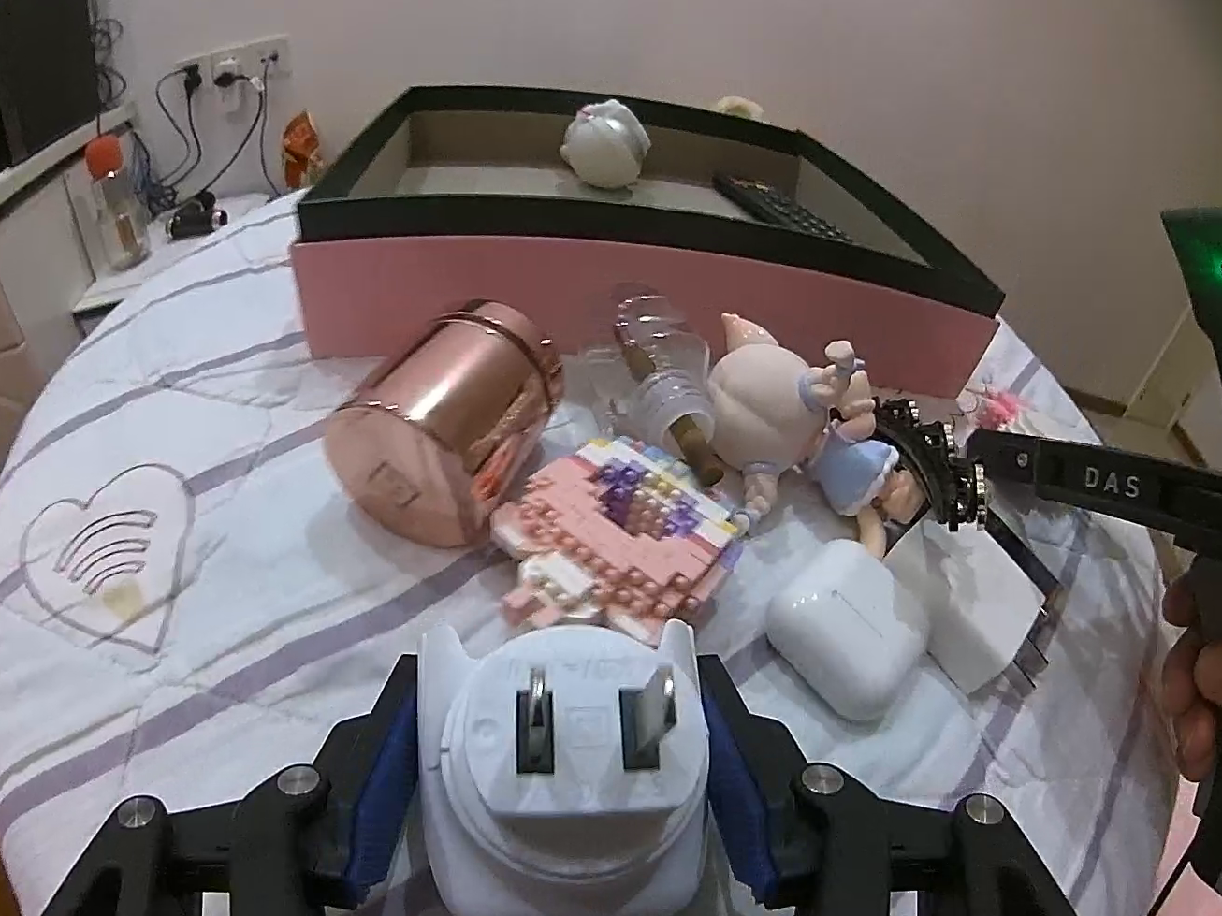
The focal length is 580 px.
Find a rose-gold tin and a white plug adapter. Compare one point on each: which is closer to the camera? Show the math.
Rose-gold tin: pixel (443, 439), depth ≈ 12.0 cm
White plug adapter: pixel (564, 776), depth ≈ 7.2 cm
Comparison: 7.2 < 12.0
Answer: white plug adapter
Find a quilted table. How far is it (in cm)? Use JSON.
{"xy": [213, 617], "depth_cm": 12.4}
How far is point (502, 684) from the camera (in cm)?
8.2
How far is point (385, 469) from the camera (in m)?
0.130
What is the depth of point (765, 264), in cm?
17.4
